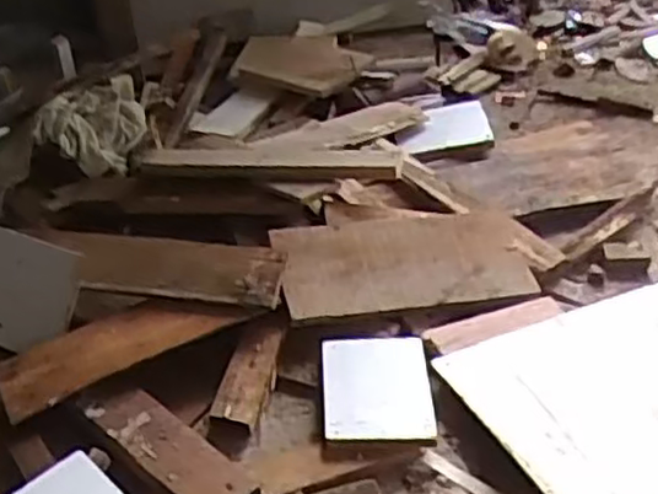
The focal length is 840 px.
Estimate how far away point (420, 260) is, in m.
0.955
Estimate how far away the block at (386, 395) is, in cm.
84.3
